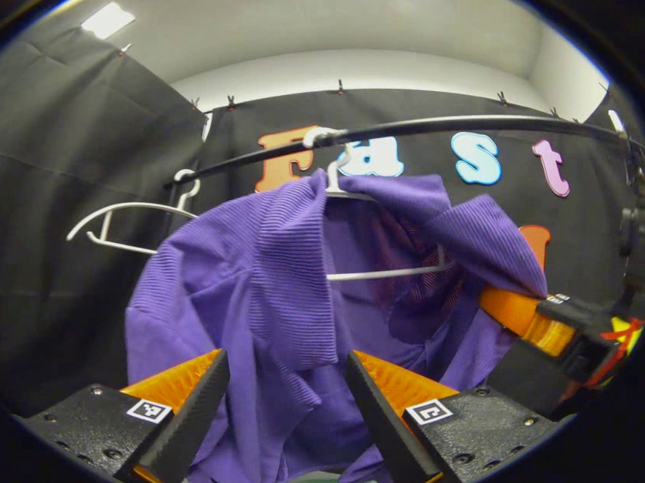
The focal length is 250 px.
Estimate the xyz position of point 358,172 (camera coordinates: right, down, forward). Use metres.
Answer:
(0.123, -0.253, 0.771)

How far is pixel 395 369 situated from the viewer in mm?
117

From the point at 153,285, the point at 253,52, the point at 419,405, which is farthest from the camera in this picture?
the point at 253,52

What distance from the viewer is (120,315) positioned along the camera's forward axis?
1.952ft

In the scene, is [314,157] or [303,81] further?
[303,81]

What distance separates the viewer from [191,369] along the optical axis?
108 millimetres

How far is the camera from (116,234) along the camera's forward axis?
596 mm

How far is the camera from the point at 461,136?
715mm

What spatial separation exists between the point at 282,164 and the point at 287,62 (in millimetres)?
1463

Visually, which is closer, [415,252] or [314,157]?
[415,252]

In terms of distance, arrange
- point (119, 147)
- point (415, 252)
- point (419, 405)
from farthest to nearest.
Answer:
point (119, 147), point (415, 252), point (419, 405)

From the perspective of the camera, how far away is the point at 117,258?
0.602 metres

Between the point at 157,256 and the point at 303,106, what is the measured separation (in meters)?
0.972

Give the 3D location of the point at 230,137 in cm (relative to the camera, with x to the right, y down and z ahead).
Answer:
(-39.5, -52.5, 94.8)

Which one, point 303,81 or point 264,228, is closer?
point 264,228

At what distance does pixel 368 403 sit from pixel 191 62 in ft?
8.150

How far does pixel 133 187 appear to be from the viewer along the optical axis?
65.6cm

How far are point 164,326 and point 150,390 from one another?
0.077m

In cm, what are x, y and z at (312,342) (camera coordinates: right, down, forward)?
(-0.6, 8.8, 17.4)

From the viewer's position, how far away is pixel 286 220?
19.8cm

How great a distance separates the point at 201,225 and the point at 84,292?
68.9 cm

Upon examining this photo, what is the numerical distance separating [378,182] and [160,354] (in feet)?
0.843

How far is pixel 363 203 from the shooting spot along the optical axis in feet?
0.821
